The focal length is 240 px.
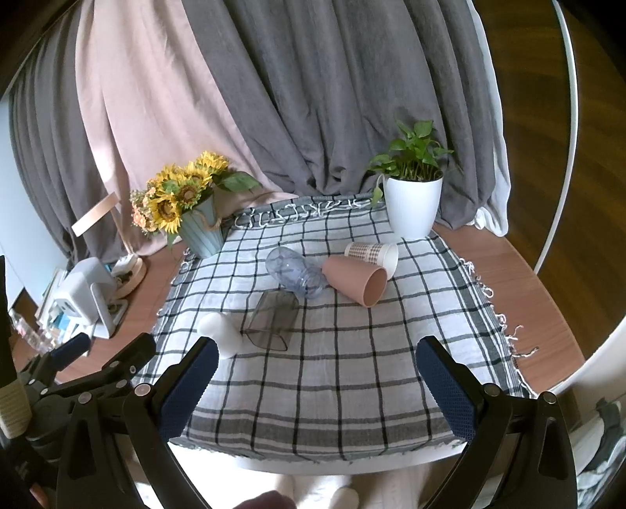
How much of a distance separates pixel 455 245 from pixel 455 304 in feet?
0.647

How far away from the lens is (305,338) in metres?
0.397

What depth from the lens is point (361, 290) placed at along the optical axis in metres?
0.385

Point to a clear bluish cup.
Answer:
(294,271)

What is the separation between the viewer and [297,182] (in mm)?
657

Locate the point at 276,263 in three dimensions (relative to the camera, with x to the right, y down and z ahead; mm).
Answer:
(-78, -11, 468)

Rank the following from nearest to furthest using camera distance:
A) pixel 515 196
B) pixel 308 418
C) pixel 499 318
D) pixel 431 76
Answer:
pixel 308 418, pixel 499 318, pixel 431 76, pixel 515 196

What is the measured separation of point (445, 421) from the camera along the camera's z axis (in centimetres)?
24.3

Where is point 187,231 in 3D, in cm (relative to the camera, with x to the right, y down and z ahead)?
(-33.7, -9.7, 56.0)

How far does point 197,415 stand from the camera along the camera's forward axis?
0.302m

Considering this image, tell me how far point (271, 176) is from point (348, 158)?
10.53 inches

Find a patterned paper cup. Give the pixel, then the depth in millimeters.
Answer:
(372,252), 444 millimeters

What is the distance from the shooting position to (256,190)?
2.263ft

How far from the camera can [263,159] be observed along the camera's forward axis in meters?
0.668

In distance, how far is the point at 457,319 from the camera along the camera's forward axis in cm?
36.1

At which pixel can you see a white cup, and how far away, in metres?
(219, 333), 0.363 metres

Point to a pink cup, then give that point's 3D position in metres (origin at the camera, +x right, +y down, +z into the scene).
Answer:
[358,280], at (0.069, 0.019, 0.393)

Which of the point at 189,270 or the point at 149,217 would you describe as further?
the point at 189,270

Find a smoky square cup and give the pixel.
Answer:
(271, 320)

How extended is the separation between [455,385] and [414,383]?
27.4 cm

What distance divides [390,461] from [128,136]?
3.087ft

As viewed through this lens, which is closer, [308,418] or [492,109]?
[308,418]
